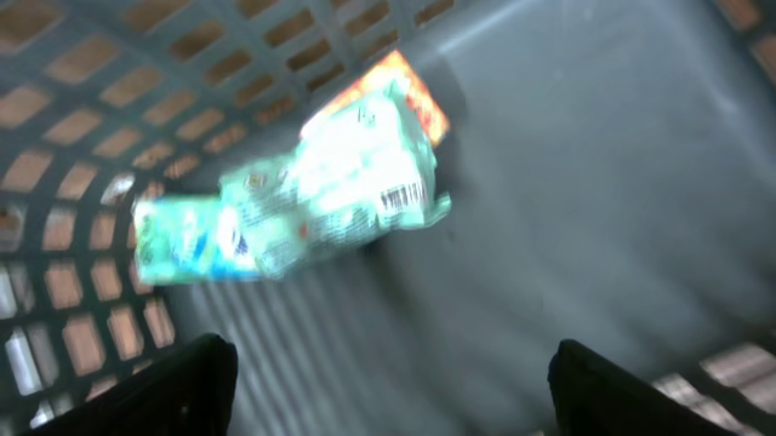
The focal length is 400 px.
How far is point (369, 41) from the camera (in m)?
0.227
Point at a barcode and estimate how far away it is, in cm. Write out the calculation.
Position in the image: (403, 198)
Endpoints: (382, 204), (425, 191)
Span in the image = √((425 − 382)² + (204 − 191)²) = 45 px
Physical span ≈ 2.4 cm
Distance = focal length × physical span ÷ span in the image = 400 × 2.4 ÷ 45 = 21.3 cm
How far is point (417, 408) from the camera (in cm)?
23.1
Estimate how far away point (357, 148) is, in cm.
20.5
